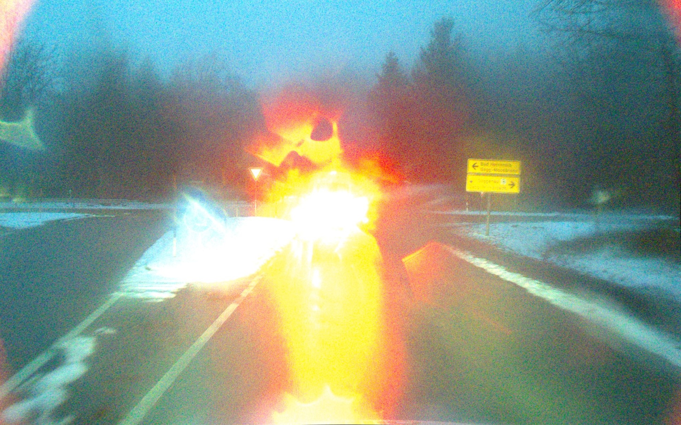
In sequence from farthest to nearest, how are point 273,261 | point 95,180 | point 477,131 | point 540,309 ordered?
point 95,180, point 477,131, point 273,261, point 540,309

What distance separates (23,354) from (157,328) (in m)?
1.53

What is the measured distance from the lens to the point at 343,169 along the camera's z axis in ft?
92.4

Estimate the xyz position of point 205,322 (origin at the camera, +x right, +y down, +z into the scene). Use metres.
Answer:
(-1.75, 1.35, 7.16)

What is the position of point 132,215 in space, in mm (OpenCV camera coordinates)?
(-4172, 119, 11211)

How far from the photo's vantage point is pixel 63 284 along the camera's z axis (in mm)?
10001

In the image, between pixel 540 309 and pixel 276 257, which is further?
pixel 276 257

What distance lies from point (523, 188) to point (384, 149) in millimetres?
44422

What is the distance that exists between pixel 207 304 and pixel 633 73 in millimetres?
18486

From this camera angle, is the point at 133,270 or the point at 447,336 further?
the point at 133,270

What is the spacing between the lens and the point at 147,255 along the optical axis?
46.4 ft

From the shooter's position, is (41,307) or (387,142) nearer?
(41,307)

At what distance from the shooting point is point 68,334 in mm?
6441

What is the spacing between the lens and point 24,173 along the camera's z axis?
5093cm

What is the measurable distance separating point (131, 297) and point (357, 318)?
12.0ft

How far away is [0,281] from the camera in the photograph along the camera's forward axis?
33.5 ft

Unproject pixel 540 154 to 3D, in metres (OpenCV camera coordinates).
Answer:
(8.14, -2.20, 24.04)

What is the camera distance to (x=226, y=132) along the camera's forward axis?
32526mm

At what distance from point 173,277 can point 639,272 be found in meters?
11.1

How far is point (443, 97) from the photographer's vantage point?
24642 millimetres

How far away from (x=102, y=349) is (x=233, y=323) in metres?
1.68

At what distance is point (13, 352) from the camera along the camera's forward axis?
566 centimetres

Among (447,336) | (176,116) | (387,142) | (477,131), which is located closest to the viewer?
(447,336)
